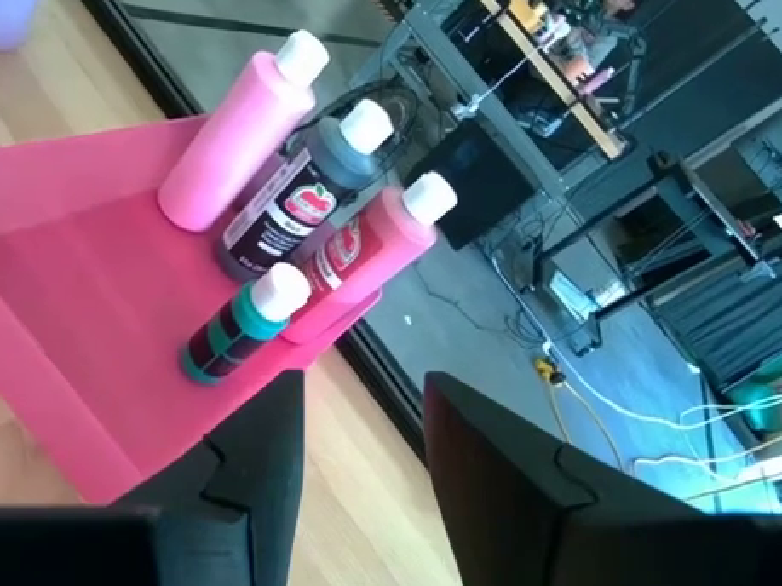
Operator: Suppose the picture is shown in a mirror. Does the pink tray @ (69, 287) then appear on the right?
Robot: yes
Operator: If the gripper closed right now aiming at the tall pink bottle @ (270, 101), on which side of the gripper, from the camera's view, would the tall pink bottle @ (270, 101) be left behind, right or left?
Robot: left
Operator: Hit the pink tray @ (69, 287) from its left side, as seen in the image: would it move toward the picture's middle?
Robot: yes
